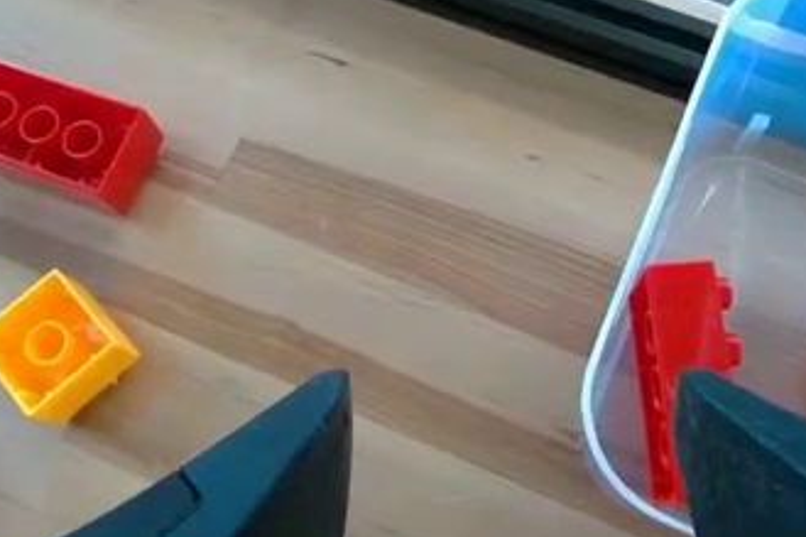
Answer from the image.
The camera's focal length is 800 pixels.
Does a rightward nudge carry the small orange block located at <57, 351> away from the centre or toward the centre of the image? Toward the centre
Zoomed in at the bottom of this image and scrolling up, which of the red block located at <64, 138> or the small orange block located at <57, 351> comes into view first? The small orange block
